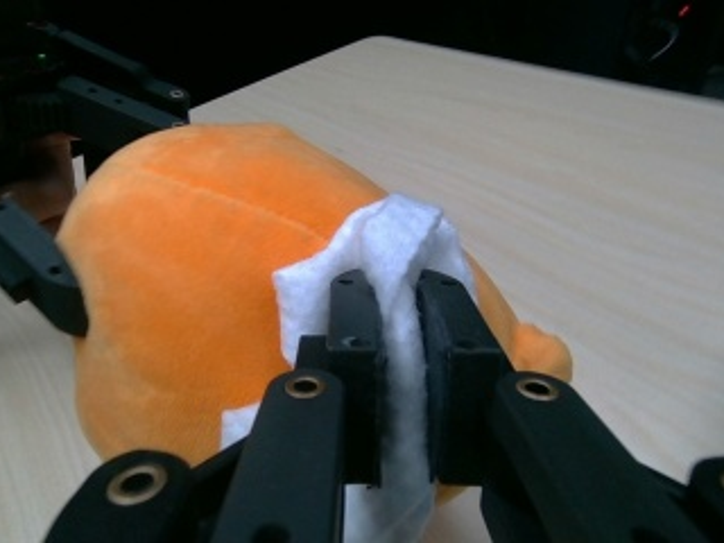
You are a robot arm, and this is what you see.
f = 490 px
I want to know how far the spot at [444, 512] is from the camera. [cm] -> approximately 20.0cm
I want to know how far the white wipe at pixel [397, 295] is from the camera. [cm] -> approximately 9.4cm
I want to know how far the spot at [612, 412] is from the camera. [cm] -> approximately 22.6cm
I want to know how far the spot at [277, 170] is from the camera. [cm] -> approximately 12.3cm
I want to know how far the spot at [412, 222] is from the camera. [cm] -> approximately 10.9cm
